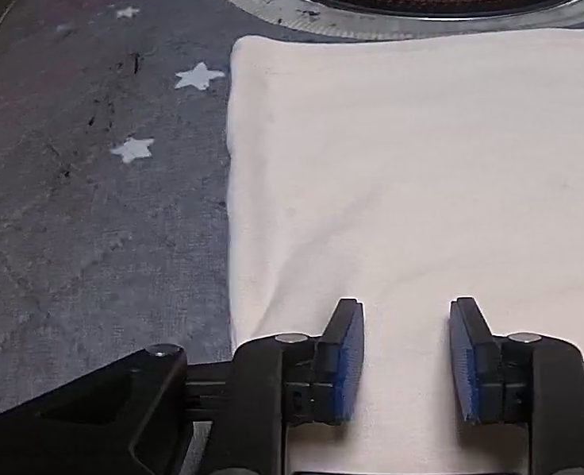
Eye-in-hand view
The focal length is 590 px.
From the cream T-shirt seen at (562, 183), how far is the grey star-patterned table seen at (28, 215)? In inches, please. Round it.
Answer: Close to 9 inches.
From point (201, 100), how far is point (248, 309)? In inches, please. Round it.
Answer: Close to 5 inches.
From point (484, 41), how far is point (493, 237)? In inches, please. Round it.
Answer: Close to 5 inches.
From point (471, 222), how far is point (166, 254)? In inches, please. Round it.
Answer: Close to 4 inches.
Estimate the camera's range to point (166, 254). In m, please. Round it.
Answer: About 0.22 meters.
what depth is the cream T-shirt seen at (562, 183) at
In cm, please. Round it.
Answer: Around 20 centimeters.
